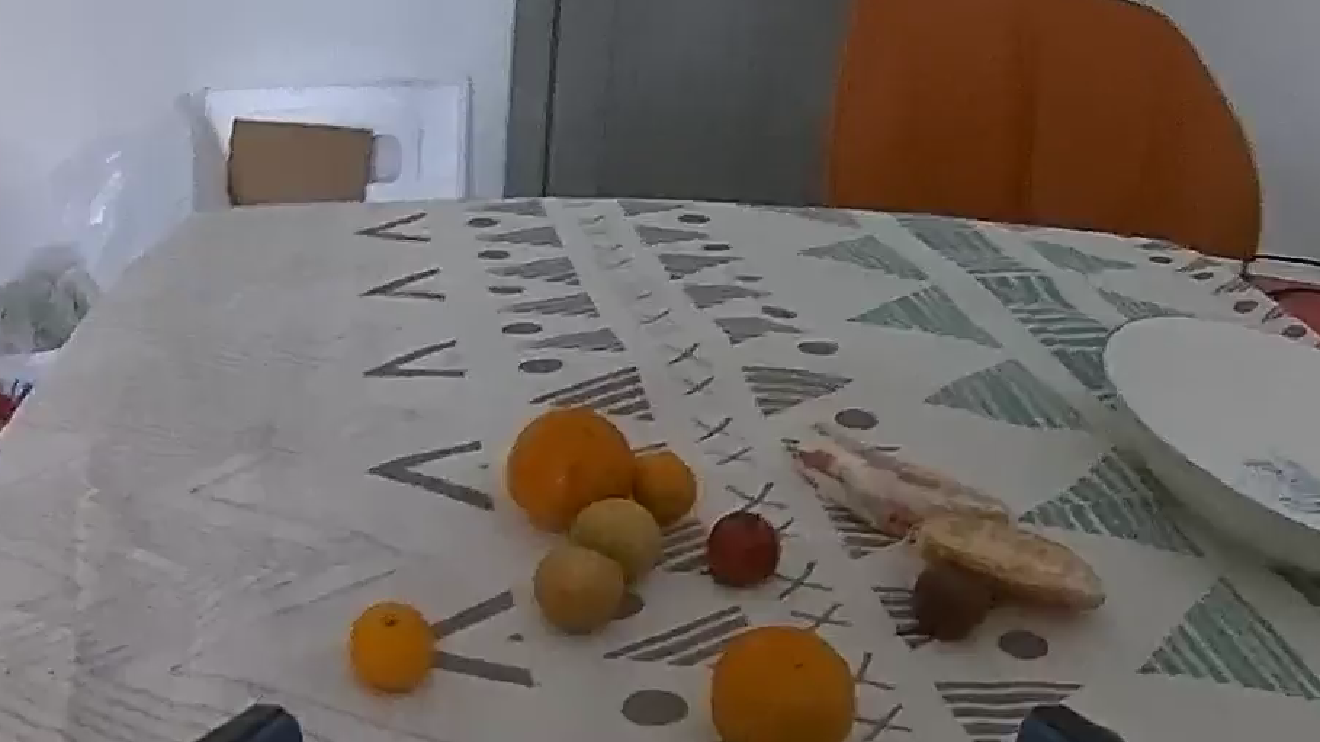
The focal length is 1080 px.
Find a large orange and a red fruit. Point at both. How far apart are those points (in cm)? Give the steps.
Large orange: pixel (567, 462), depth ≈ 35.1 cm
Red fruit: pixel (744, 546), depth ≈ 34.3 cm
Offset in the image plane ≈ 6.3 cm
Depth offset = 35.1 - 34.3 = 0.8 cm
Straight-line distance = sqrt(offset in the image plane^2 + depth offset^2) = sqrt(6.3^2 + 0.8^2) = 6.4 cm
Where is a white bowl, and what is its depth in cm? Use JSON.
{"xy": [1293, 449], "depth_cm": 42.8}
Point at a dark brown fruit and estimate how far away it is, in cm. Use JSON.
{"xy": [953, 600], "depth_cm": 32.7}
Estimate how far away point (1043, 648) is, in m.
0.324
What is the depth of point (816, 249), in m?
0.597
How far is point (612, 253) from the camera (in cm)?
58.1
